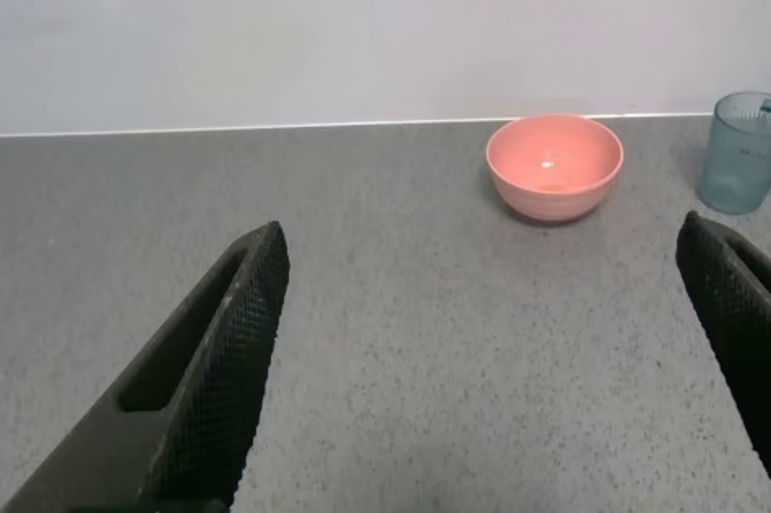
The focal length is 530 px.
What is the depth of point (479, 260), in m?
0.571
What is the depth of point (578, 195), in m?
0.533
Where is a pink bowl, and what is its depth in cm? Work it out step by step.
Location: (554, 153)
Opposite edges: (491, 168), (619, 168)
Apparent span = 619 - 491 = 128 px
Actual span ≈ 14.0 cm
Depth = focal length · actual span / apparent span = 530 · 14.0 / 128 = 58.0 cm
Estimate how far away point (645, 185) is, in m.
0.628
